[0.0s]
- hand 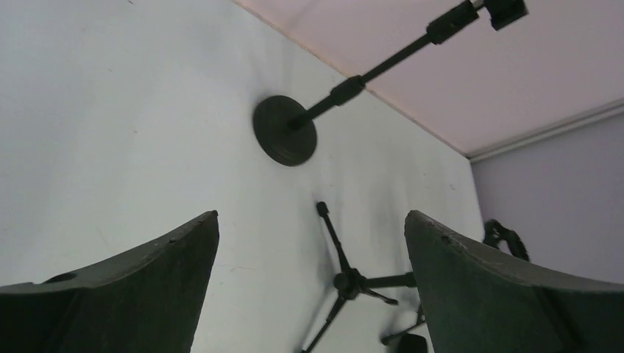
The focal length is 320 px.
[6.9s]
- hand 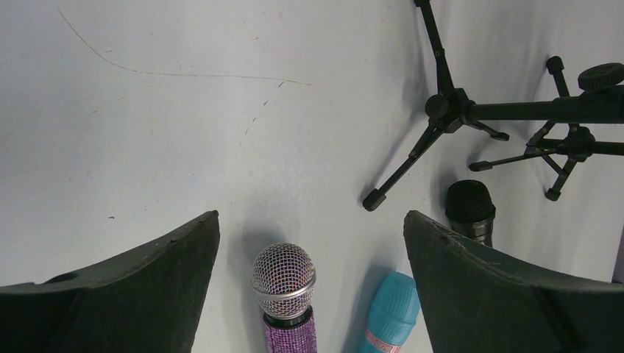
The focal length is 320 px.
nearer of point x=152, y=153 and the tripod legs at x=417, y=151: point x=152, y=153
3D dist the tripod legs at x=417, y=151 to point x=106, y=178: 254 mm
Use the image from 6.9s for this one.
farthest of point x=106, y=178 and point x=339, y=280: point x=339, y=280
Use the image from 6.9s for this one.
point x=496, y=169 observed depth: 396 mm
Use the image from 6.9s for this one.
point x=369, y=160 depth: 300 mm
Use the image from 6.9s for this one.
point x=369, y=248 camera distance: 318 mm
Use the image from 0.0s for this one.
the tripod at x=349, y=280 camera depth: 423 mm
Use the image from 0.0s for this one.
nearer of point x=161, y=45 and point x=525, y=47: point x=161, y=45
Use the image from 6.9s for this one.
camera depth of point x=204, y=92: 222 mm
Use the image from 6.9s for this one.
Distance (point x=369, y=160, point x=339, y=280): 119 mm
